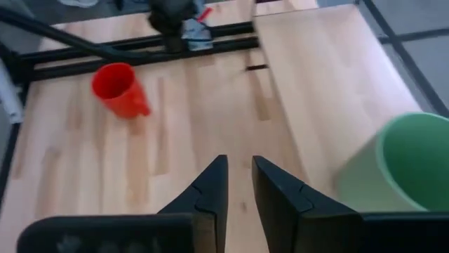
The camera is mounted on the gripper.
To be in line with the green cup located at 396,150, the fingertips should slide 165 millimeters to the right.
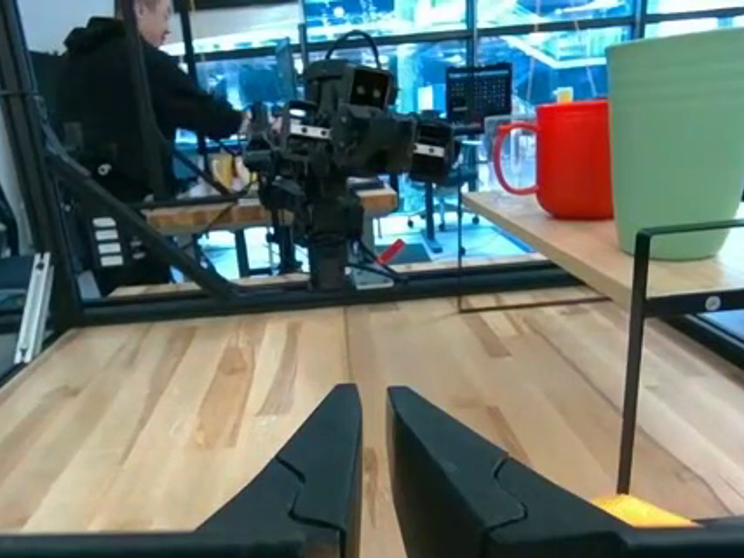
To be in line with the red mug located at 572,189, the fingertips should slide 182 millimeters to the right.
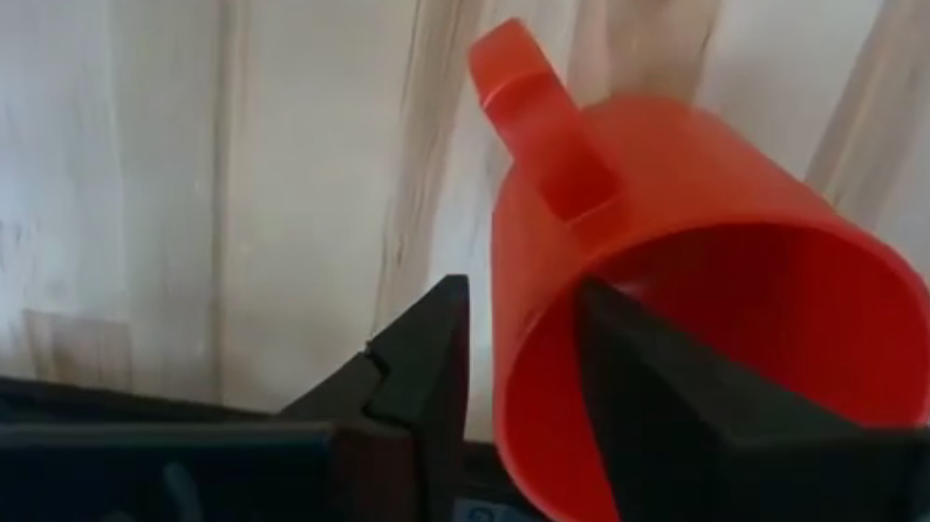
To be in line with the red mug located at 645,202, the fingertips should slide 21 millimeters to the right.
